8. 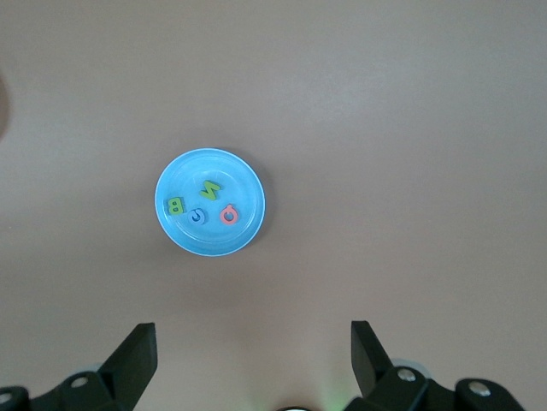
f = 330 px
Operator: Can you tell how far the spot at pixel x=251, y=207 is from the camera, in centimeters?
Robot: roughly 60.7 cm
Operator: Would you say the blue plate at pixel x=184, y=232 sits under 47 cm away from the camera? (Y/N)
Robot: N
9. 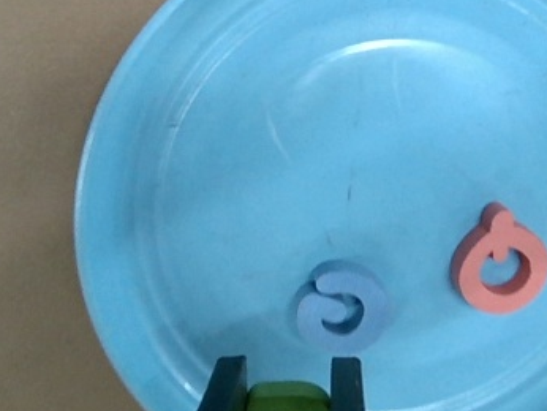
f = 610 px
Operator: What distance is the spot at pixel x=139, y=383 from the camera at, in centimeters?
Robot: roughly 20.2 cm
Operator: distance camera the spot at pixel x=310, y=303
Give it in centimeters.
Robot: roughly 20.9 cm
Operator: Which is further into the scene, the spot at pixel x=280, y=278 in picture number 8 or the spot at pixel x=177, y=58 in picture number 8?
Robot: the spot at pixel x=280, y=278 in picture number 8
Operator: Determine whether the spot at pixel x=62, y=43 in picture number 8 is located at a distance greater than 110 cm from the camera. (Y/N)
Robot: N
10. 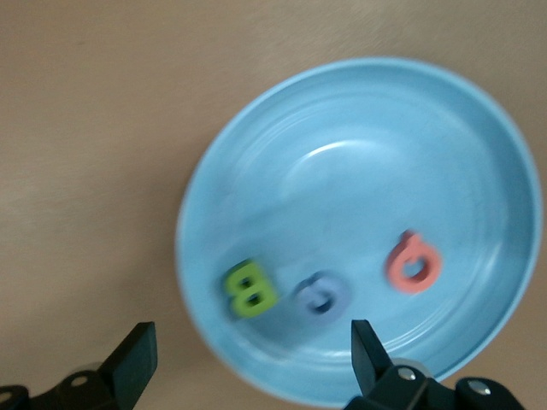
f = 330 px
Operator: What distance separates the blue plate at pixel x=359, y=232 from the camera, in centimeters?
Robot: roughly 19.7 cm
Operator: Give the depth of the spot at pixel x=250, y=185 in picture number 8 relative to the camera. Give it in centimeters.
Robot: roughly 59.8 cm
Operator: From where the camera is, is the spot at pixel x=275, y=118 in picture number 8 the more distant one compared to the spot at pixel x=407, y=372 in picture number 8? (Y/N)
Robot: Y
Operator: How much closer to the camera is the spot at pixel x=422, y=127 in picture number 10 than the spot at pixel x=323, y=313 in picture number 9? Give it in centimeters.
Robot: 3.0 cm
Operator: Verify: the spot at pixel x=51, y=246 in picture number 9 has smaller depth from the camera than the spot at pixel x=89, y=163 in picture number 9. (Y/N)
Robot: N
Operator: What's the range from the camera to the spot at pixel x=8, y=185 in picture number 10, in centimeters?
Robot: roughly 18.5 cm
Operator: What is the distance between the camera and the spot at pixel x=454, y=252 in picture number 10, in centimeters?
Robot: roughly 20.0 cm
